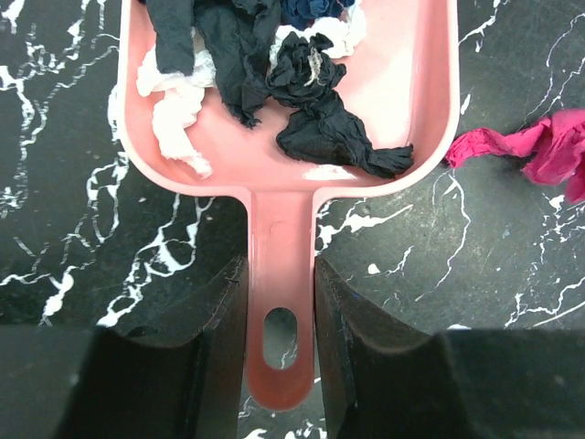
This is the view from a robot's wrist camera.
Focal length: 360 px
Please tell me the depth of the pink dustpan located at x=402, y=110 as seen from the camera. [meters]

It's 0.163 meters away.

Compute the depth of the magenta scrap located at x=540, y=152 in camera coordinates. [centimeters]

Somewhere near 17.2 centimeters.

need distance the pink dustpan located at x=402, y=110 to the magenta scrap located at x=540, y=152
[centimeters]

approx 7.3 centimeters

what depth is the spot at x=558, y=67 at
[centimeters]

The spot at x=558, y=67 sits about 17.3 centimeters away.

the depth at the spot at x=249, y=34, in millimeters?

Looks like 153 millimeters.

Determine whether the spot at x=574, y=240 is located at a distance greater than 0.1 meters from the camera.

yes

